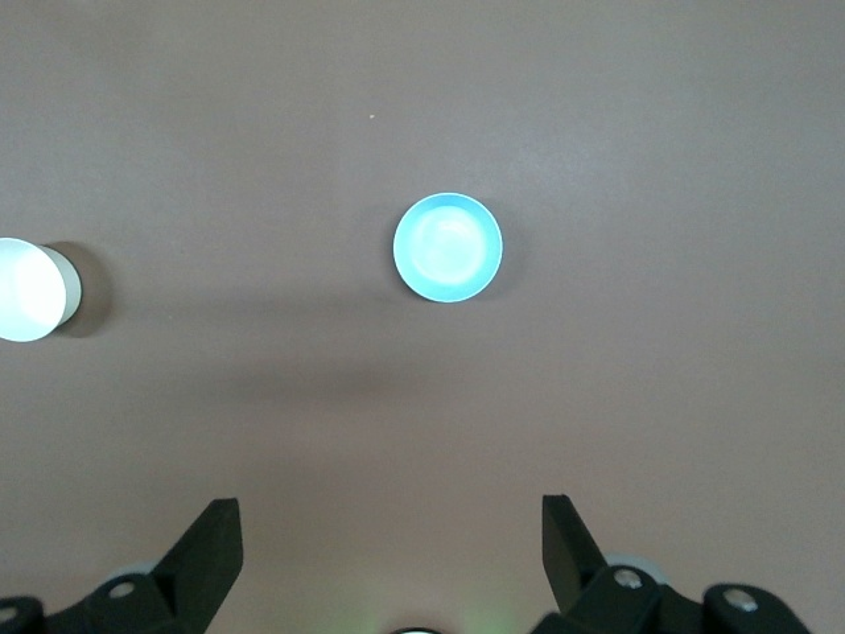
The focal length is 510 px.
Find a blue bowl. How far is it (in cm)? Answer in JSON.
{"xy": [446, 241], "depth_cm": 59.6}
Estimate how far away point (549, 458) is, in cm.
64.7
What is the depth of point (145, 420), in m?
0.656
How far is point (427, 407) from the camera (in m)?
0.640
